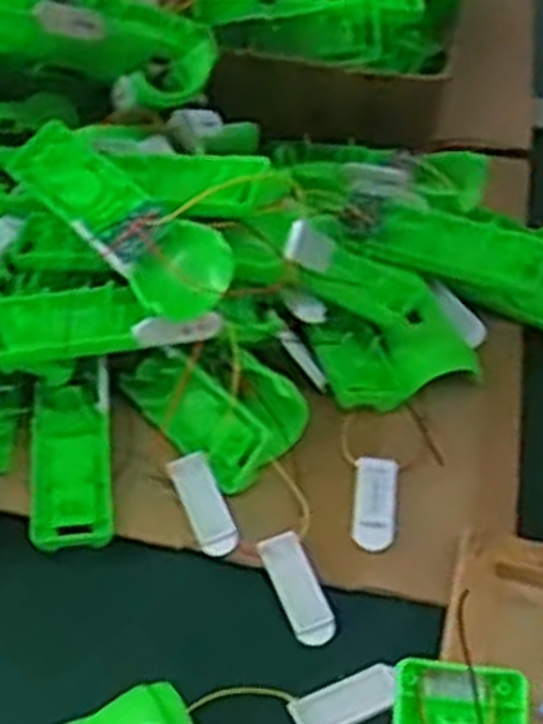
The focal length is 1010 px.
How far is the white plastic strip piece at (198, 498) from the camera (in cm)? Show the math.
Opposite edges: (183, 455), (225, 556)
Actual size ≈ 5.8 cm
Apparent size = √((225 − 183)² + (556 − 455)²) = 109 px
Distance = focal length × actual size ÷ apparent size = 1010 × 5.8 ÷ 109 = 53.7 cm
